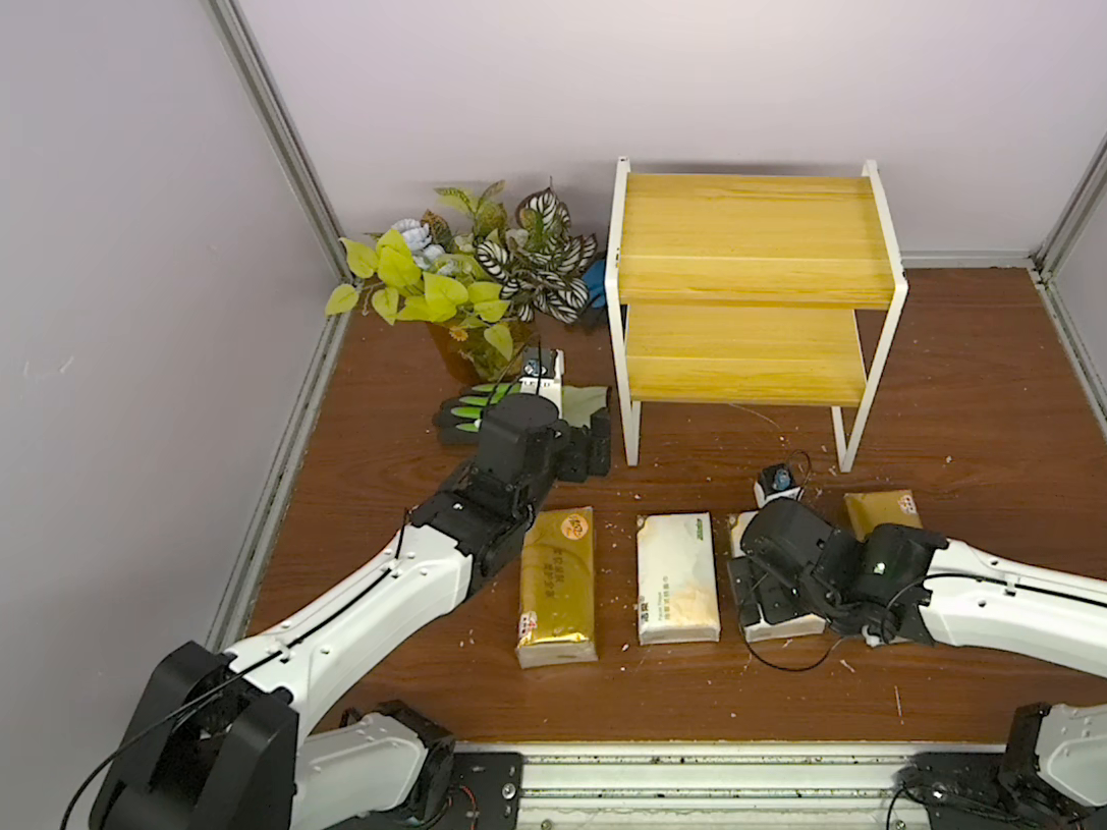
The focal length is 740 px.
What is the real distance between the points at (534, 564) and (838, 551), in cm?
37.4
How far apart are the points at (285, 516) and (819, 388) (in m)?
0.699
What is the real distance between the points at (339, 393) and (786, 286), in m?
0.708
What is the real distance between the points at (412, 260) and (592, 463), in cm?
34.8
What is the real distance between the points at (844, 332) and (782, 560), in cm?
38.1
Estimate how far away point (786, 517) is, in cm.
62.3
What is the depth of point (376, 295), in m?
0.915
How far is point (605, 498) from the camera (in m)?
0.972
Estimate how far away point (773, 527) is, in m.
0.616
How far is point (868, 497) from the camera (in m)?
0.888
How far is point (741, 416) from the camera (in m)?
1.050
